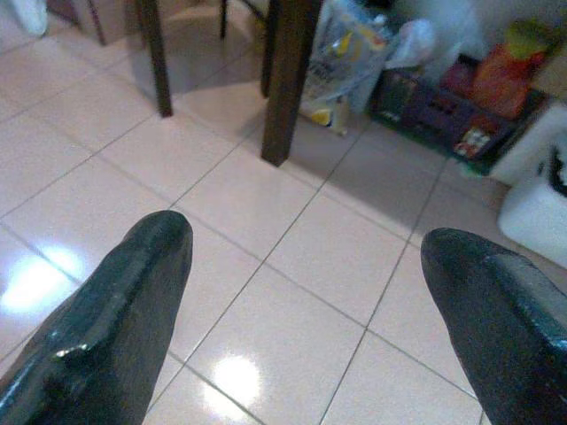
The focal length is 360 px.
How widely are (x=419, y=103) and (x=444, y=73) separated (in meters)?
0.10

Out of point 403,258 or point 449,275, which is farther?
point 403,258

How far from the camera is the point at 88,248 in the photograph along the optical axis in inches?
30.98

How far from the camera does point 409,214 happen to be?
3.175 ft

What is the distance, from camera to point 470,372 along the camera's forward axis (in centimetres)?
8.0

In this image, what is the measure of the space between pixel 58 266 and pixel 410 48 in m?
1.02

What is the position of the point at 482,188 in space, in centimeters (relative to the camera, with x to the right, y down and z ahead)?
(58.1, -7.2, 106.4)

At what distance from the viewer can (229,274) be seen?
81.2 centimetres

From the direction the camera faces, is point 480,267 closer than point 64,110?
Yes

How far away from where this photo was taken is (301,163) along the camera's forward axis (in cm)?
101.2

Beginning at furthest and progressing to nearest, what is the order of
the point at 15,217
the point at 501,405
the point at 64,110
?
the point at 64,110, the point at 15,217, the point at 501,405

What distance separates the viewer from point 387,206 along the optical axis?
0.97 m

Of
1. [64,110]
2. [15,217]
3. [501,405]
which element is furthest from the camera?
[64,110]

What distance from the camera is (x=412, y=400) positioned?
2.368 ft

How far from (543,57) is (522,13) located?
191 mm

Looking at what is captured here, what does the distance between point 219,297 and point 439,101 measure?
0.82 meters

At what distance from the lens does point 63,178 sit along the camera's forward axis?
34.24 inches

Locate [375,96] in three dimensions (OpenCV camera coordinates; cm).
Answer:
(28.6, -37.3, 115.4)

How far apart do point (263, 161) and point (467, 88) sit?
23.61 inches

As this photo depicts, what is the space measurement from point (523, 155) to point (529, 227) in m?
0.22

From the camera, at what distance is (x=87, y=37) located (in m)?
1.17

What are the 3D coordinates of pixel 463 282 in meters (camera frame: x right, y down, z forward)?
(0.040, 0.016, 0.081)

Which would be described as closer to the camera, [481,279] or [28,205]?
[481,279]
